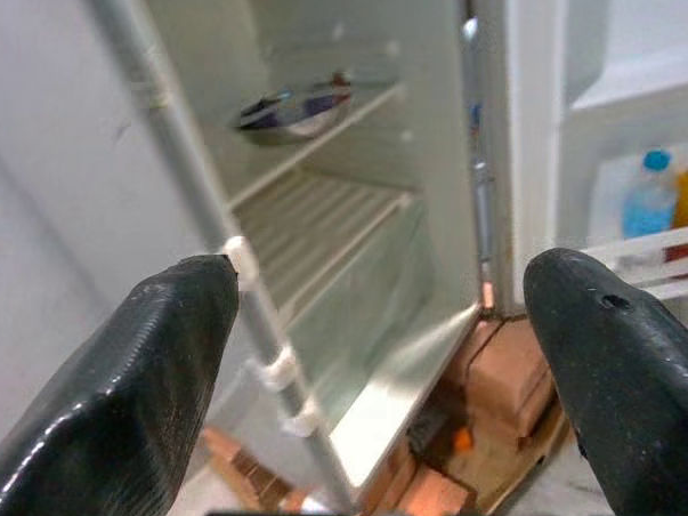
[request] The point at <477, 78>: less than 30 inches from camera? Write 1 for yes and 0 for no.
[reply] 1
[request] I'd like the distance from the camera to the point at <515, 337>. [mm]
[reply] Roughly 839 millimeters.
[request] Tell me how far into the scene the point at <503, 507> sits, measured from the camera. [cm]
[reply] 80.0 centimeters, roughly.
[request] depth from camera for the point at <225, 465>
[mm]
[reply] Its depth is about 846 millimeters.
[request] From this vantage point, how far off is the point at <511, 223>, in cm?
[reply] It's 70.7 centimeters away.
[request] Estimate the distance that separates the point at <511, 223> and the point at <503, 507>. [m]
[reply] Around 0.503 meters, point to point.
